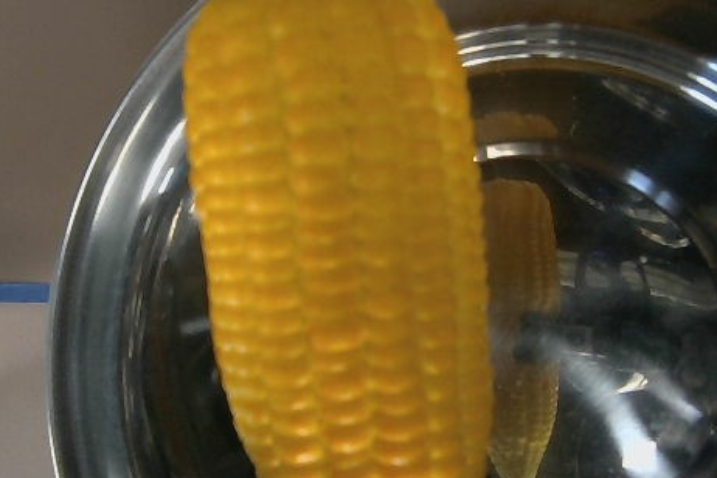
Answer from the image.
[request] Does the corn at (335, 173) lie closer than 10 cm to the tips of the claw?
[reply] yes
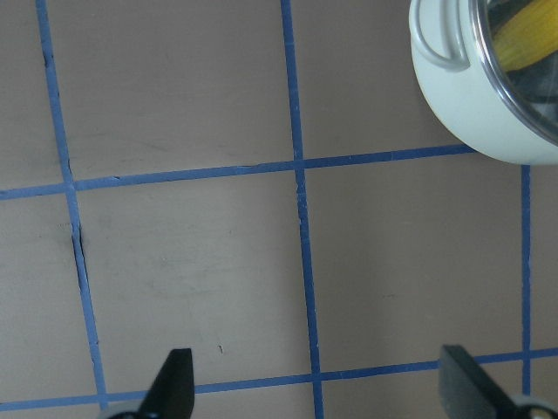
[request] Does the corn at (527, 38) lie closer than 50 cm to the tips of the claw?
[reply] yes
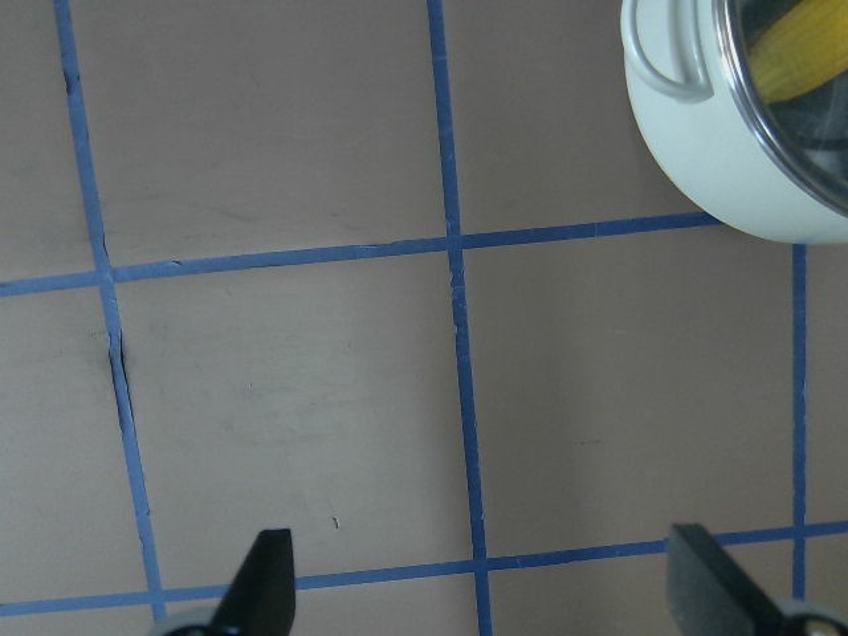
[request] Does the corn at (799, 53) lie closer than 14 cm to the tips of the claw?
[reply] no
